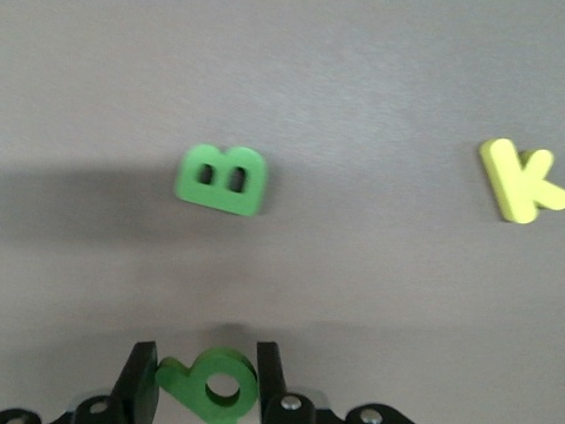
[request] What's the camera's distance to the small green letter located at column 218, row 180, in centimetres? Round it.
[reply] About 17 cm from the camera.
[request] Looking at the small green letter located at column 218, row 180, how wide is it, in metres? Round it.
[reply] About 0.02 m across.
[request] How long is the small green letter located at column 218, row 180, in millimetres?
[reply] Around 31 mm, longest side.
